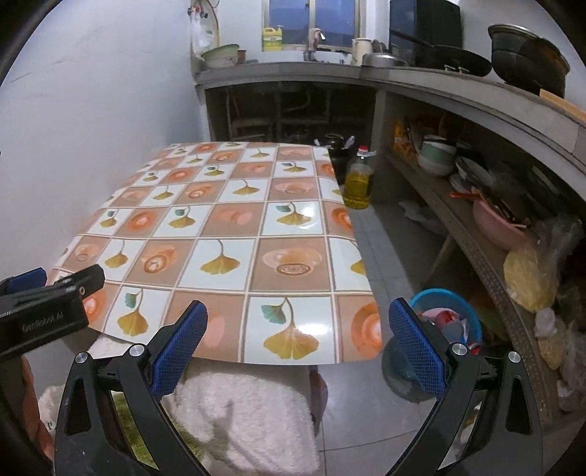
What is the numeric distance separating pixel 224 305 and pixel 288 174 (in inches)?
13.27

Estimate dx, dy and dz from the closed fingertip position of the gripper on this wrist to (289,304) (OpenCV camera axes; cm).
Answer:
(-1.2, 3.2, 10.7)

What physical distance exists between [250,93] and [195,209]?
1.454 meters

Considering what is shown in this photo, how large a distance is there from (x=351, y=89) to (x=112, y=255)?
1541 mm

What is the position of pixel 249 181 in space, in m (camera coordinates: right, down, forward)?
(-0.106, -0.126, 0.459)

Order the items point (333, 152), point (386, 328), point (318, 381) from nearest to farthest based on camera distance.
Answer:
point (318, 381) < point (386, 328) < point (333, 152)

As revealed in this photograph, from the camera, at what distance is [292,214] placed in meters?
0.363

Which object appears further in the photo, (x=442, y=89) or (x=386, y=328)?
(x=386, y=328)

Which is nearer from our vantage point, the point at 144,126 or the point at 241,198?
the point at 241,198

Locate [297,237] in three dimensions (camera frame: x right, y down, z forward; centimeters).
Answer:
(-0.2, -0.6, 32.1)

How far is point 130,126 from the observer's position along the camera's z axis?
0.507 m

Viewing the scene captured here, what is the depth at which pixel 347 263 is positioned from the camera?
28.1 centimetres

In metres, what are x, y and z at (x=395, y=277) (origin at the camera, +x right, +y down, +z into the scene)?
(0.393, 0.149, 0.860)

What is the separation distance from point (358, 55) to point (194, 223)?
166.4cm

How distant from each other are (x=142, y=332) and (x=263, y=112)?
1.679 metres

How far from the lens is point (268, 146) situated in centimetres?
62.6

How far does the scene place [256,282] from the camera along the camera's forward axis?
10.17 inches

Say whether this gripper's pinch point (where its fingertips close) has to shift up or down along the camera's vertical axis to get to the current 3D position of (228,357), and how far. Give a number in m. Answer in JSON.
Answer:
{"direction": "down", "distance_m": 0.078}

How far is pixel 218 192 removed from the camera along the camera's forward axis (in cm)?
42.8

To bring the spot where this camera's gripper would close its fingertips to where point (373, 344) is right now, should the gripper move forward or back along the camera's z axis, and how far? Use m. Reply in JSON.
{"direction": "forward", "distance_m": 0.075}

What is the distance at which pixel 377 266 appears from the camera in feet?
2.965

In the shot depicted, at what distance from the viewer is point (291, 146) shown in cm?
62.7

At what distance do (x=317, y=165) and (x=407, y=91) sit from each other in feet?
1.772

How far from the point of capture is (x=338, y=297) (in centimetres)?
24.2

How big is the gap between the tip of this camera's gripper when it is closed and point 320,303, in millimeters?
114

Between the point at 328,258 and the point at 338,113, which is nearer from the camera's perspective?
the point at 328,258

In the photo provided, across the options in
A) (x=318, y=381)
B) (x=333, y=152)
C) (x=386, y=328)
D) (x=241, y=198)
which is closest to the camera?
(x=241, y=198)
